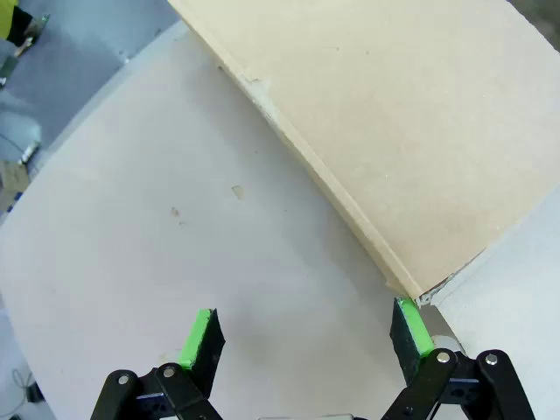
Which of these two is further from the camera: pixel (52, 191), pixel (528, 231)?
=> Pixel (52, 191)
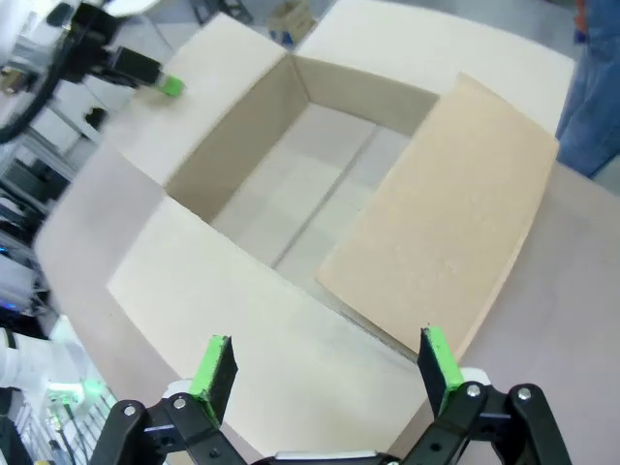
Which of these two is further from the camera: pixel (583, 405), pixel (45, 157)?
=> Pixel (45, 157)
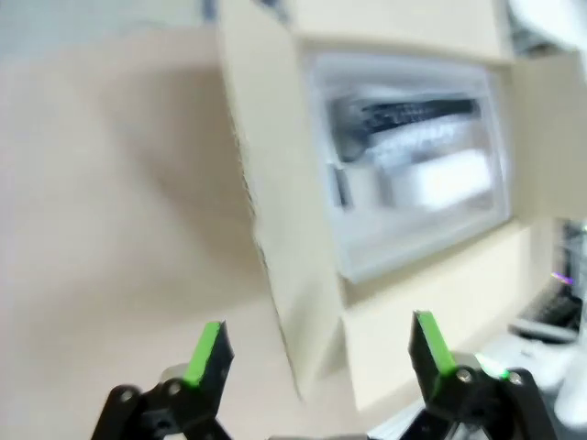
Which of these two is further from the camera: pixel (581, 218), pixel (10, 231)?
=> Pixel (581, 218)
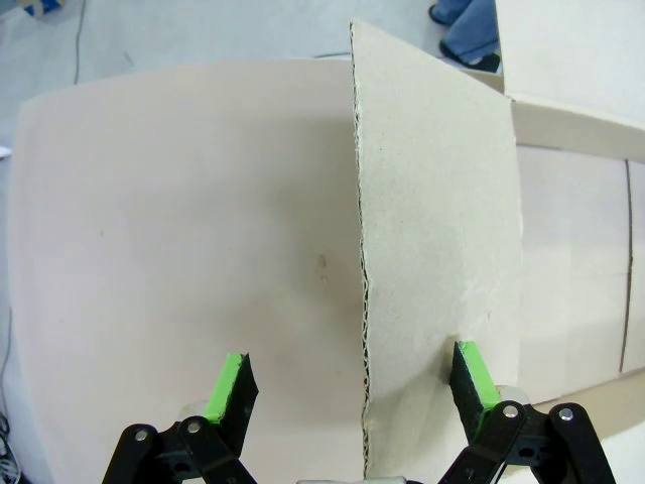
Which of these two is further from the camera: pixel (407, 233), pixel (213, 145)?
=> Pixel (213, 145)
